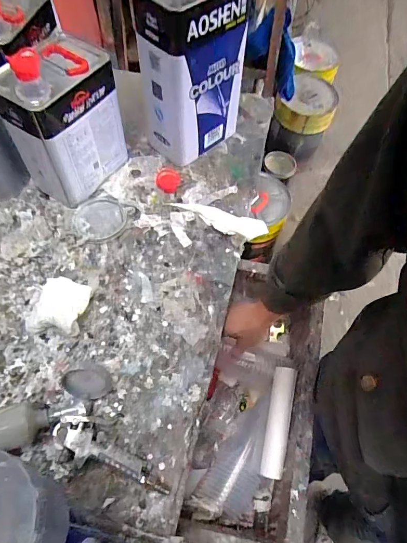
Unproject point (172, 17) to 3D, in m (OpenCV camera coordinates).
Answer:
(-0.041, -0.340, 0.557)

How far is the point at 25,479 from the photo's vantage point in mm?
241

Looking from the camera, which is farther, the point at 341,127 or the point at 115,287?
the point at 341,127

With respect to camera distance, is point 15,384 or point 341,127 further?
point 341,127

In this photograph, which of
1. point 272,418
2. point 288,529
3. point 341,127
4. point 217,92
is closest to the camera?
point 288,529

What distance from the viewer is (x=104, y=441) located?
18.33 inches

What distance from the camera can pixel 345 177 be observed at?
1.180 feet

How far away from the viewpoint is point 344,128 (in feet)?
5.59

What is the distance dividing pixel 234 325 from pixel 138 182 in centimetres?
33.8

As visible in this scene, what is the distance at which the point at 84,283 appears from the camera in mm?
593

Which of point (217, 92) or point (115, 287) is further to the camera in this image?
point (217, 92)

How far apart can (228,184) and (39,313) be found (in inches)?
16.66

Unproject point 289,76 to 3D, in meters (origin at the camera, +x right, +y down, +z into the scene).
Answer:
(0.247, -0.541, 1.124)

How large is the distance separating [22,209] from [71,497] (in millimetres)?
499

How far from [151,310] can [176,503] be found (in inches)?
10.96

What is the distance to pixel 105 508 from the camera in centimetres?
42.2

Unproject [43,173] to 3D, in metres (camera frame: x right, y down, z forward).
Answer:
(-0.268, -0.158, 0.655)

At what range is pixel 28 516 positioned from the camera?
0.23m

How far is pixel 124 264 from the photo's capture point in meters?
0.62

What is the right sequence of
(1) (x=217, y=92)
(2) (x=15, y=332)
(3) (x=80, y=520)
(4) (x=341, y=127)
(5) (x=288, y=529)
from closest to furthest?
1. (3) (x=80, y=520)
2. (5) (x=288, y=529)
3. (2) (x=15, y=332)
4. (1) (x=217, y=92)
5. (4) (x=341, y=127)

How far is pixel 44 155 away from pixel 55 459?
455 mm

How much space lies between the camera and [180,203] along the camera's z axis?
2.298 feet

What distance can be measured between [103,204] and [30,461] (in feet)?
1.44
